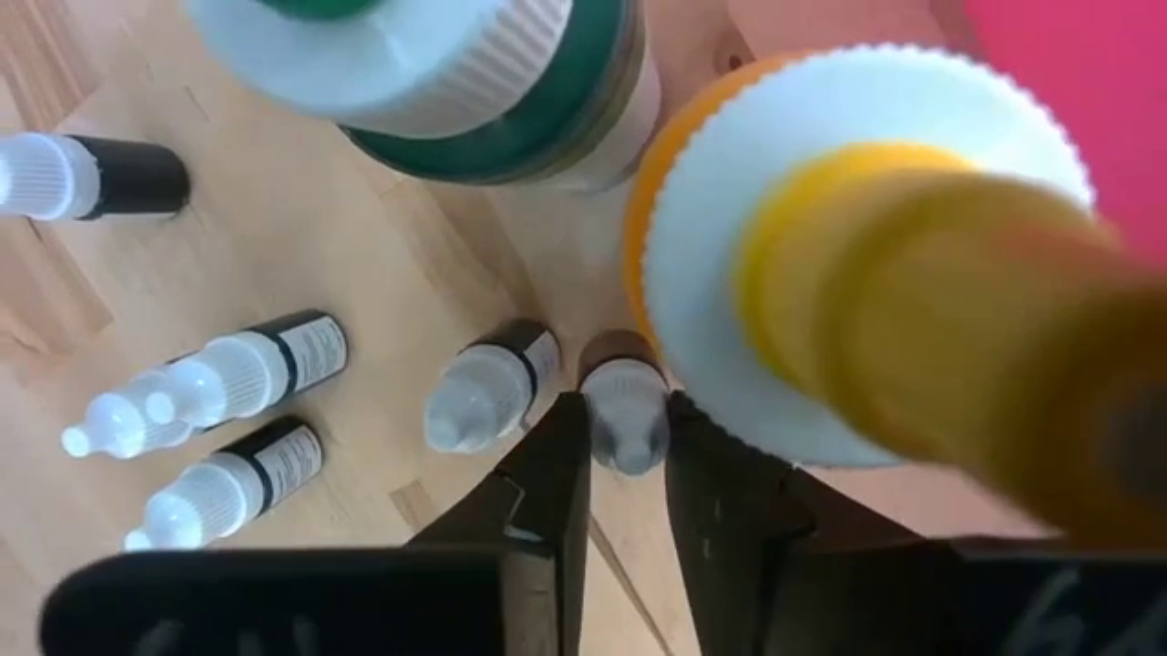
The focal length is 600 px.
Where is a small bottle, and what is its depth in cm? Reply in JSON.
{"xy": [258, 471], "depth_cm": 13.7}
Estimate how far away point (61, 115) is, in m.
0.154
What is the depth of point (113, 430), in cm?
11.5
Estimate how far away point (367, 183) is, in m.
0.141
